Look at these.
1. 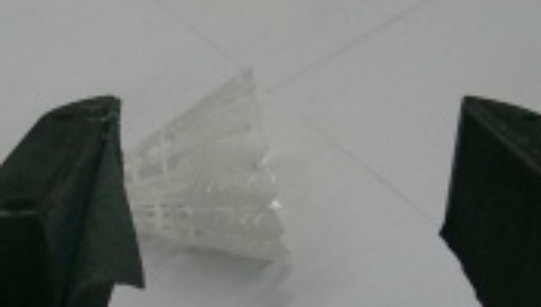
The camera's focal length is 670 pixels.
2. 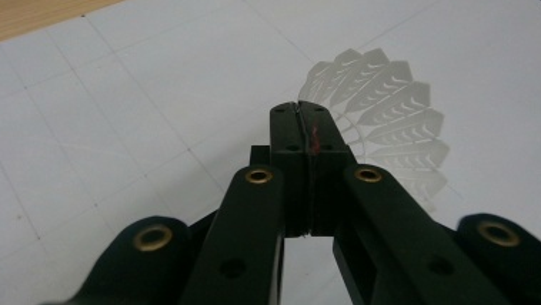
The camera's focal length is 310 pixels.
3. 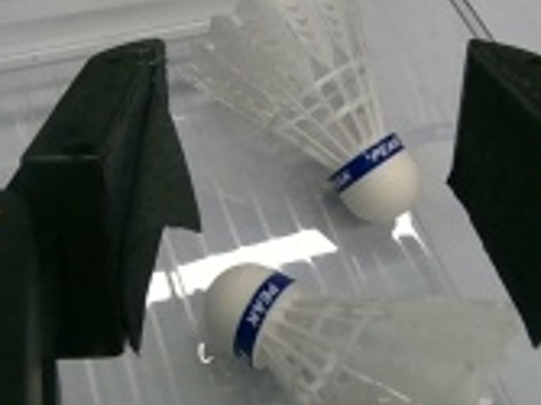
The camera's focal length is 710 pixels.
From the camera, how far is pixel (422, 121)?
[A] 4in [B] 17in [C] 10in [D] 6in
[C] 10in
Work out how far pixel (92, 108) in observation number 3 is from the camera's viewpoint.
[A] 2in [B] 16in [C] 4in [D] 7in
[C] 4in
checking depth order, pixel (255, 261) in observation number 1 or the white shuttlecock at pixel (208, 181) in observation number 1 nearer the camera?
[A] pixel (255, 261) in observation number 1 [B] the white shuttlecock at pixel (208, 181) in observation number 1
[B] the white shuttlecock at pixel (208, 181) in observation number 1
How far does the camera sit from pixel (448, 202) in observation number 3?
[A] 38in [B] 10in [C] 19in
[B] 10in
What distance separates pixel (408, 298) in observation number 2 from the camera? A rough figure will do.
2in
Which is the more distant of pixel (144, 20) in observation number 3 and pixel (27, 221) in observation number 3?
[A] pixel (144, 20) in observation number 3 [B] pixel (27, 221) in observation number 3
[A] pixel (144, 20) in observation number 3
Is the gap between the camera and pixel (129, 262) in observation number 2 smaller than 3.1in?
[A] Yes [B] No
[A] Yes
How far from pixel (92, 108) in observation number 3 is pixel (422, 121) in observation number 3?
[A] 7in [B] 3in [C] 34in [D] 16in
[A] 7in
